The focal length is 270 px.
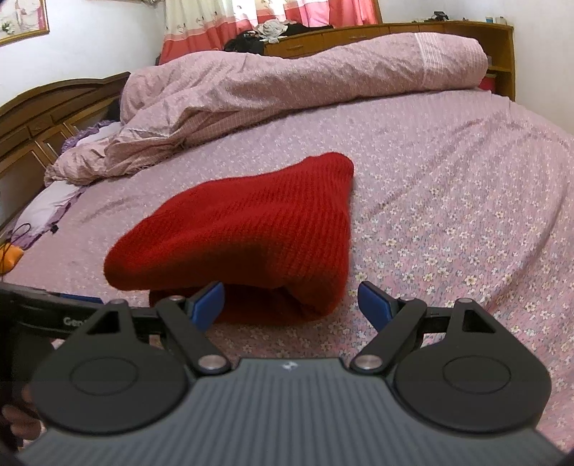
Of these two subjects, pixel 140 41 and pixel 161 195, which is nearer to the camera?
pixel 161 195

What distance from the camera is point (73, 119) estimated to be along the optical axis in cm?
118.6

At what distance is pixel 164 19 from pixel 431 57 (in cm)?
291.6

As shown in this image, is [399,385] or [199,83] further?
[199,83]

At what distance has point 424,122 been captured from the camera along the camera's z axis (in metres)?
0.501

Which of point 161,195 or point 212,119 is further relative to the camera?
point 212,119

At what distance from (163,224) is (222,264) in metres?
0.086

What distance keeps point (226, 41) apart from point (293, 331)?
2.782 m

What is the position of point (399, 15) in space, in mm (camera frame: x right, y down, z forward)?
(1103, -2114, 1955)

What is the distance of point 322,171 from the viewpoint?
0.286 meters

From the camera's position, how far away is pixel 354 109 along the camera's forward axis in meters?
0.660

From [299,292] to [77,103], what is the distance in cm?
199.1

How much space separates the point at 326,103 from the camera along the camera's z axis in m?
0.735

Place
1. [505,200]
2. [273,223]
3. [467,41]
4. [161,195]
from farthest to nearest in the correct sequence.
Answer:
[467,41] > [161,195] > [505,200] > [273,223]

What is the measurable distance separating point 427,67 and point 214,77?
2.988 ft

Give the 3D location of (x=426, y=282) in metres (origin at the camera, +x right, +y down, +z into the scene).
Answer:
(0.124, 0.055, 0.218)

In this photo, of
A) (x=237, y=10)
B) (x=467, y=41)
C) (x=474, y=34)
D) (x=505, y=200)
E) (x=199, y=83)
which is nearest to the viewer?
(x=505, y=200)

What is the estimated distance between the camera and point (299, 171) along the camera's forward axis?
0.273m

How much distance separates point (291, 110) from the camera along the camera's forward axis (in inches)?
29.94

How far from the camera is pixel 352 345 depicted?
0.672 ft

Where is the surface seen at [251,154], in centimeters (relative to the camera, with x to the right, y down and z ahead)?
(-8.9, -15.2, 57.7)

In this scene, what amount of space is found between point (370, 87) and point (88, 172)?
106.9 cm

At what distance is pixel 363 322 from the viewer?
0.712 feet
